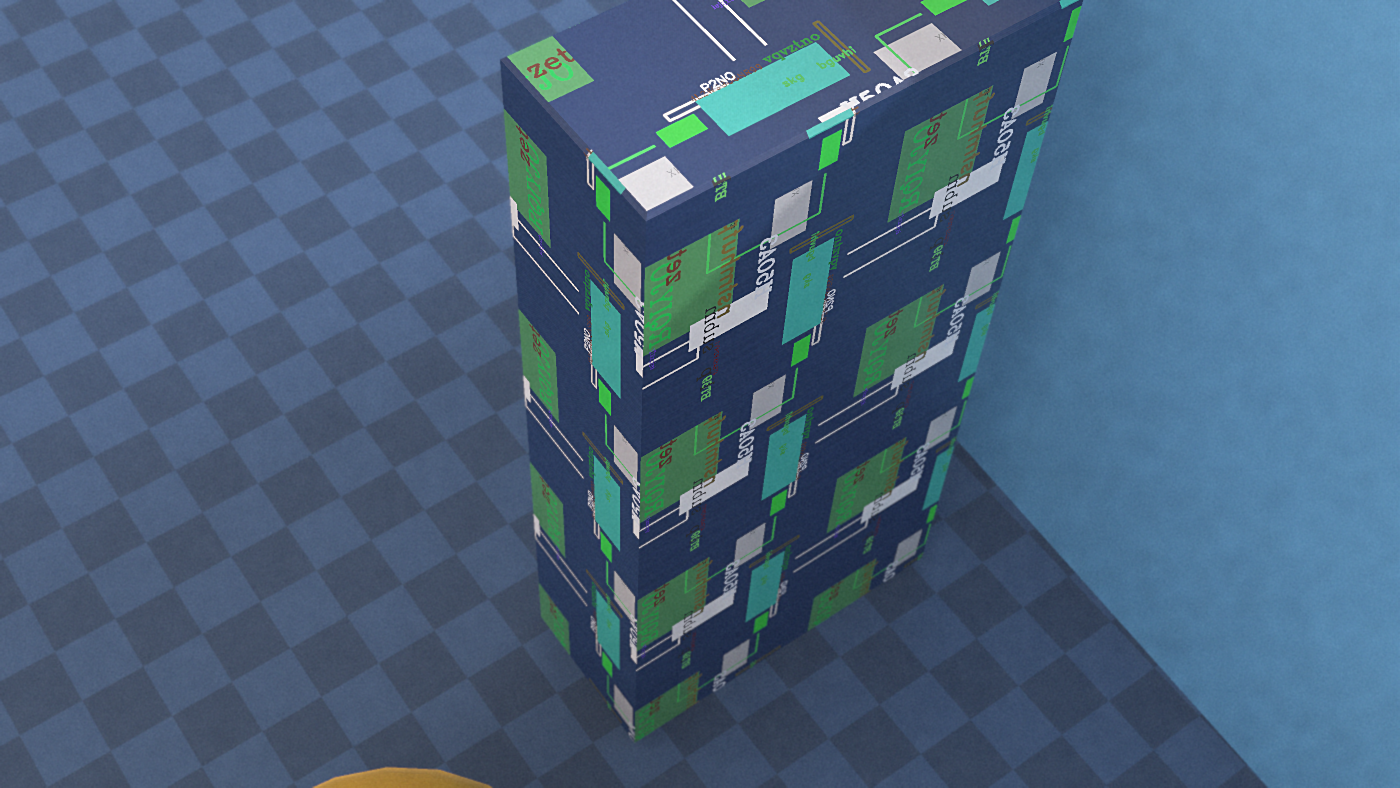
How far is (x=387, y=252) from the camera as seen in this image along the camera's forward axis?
0.47m

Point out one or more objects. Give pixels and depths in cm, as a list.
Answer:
- box [755,307]: 28.2 cm

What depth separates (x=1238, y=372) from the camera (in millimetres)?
333

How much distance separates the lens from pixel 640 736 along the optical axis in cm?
39.0

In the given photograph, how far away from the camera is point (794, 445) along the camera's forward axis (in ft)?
1.08

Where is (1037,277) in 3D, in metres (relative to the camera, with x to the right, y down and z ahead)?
(0.074, -0.025, 0.378)

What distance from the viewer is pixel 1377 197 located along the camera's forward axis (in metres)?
0.28

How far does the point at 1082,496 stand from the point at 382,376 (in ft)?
0.59

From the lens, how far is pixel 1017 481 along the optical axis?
1.397 feet

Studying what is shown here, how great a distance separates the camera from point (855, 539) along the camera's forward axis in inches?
15.15

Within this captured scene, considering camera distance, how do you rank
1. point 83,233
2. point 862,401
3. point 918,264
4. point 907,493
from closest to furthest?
point 918,264 → point 862,401 → point 907,493 → point 83,233

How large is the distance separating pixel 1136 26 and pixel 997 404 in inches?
4.92

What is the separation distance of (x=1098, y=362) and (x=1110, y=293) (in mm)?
21

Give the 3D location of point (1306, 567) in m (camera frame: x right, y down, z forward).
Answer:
(0.120, 0.034, 0.343)

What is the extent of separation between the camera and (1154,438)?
36.7 centimetres

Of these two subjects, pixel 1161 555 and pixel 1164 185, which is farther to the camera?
pixel 1161 555

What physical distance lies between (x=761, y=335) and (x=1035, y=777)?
154 millimetres

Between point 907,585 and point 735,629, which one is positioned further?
point 907,585
